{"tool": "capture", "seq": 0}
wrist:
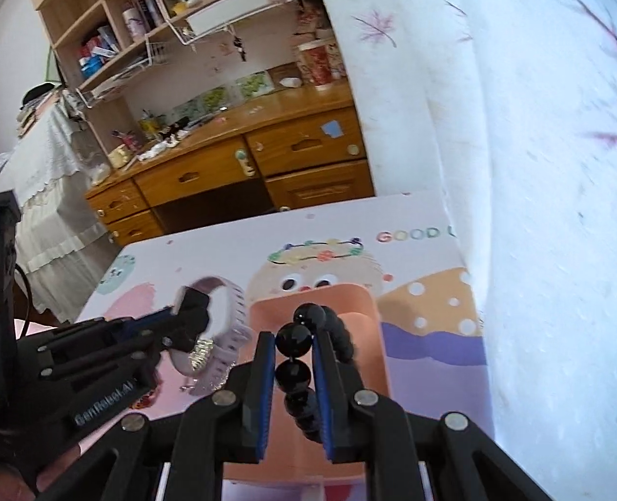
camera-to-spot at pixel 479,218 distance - 244 mm
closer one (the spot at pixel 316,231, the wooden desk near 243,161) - the spot at pixel 316,231
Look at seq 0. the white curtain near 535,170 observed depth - 80 mm
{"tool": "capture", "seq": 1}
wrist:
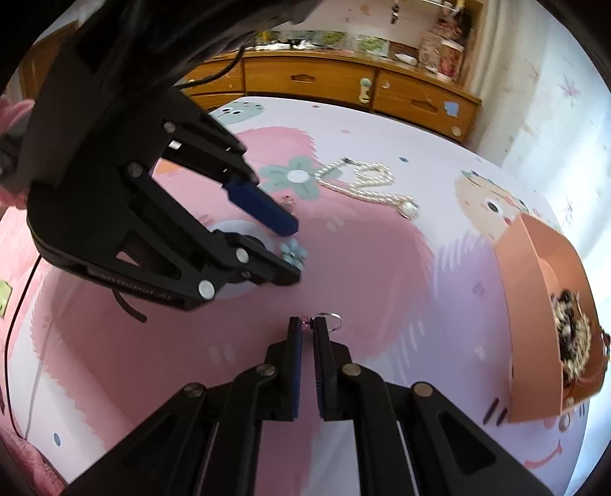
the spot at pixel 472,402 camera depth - 102 mm
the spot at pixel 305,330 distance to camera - 131 mm
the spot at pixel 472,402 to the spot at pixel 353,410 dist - 110 mm
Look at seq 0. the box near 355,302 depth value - 290 mm
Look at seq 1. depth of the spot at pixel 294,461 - 89 mm
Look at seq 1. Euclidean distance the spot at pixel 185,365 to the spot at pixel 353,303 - 111 mm
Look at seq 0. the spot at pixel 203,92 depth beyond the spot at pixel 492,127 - 1115 mm
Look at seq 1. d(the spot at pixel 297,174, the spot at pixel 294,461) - 228 mm
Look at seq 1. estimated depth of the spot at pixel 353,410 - 63 mm
